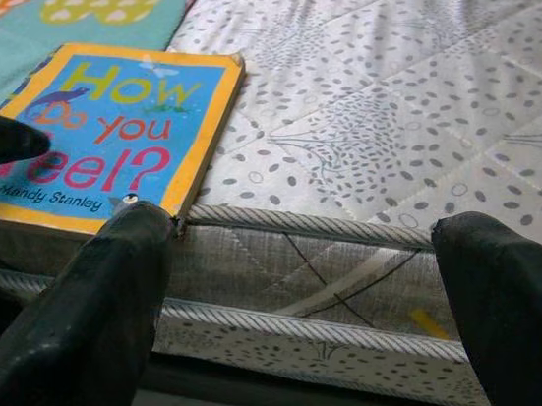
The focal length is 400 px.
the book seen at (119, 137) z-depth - 26.9 cm
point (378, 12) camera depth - 37.3 cm
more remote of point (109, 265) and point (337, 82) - Point (337, 82)
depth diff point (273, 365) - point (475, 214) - 24.4 cm
